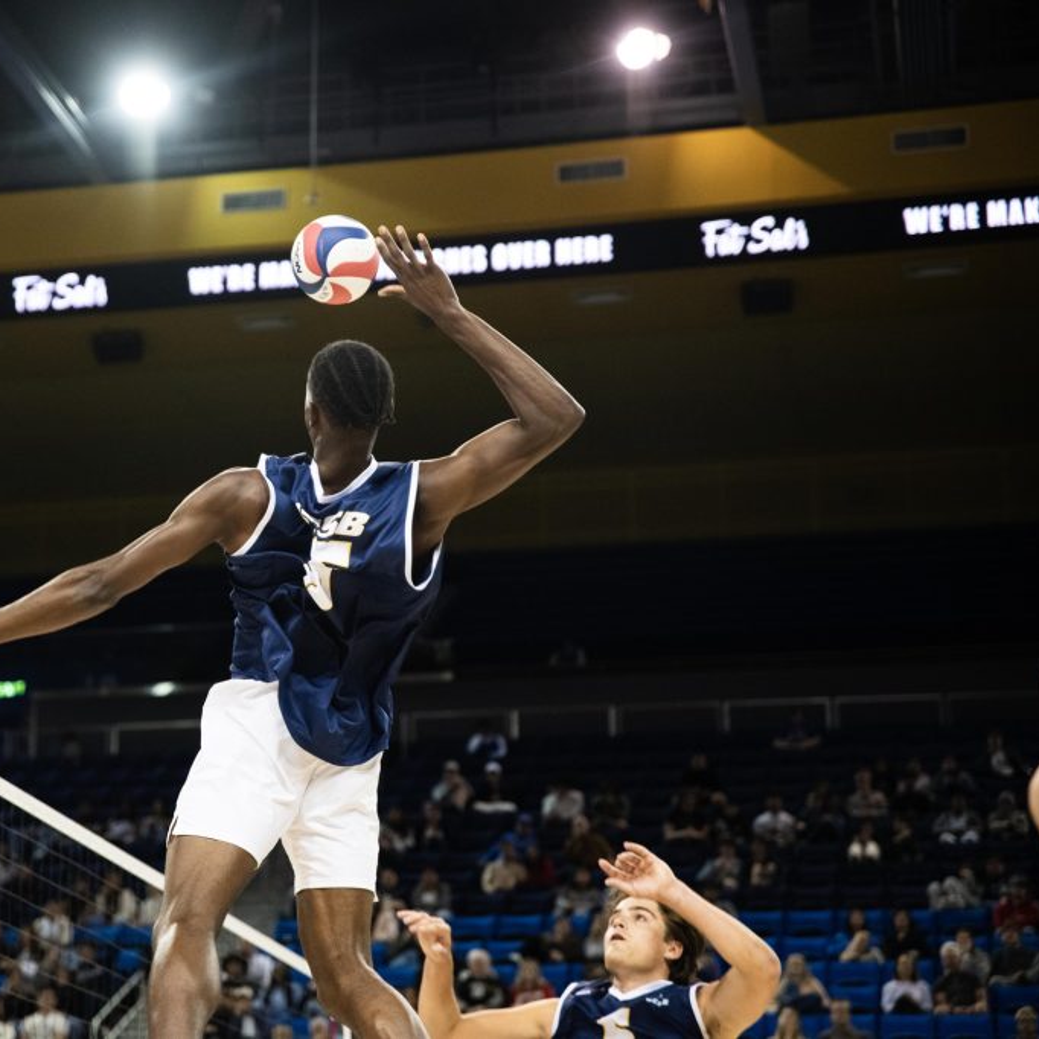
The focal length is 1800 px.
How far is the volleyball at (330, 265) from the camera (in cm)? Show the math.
Edges: (289, 260), (381, 260)
Actual span ~ 29.3 cm
Span in pixels = 381 - 289 = 92 px
Depth = focal length * actual span / span in pixels = 1800 * 29.3 / 92 = 573.3 cm
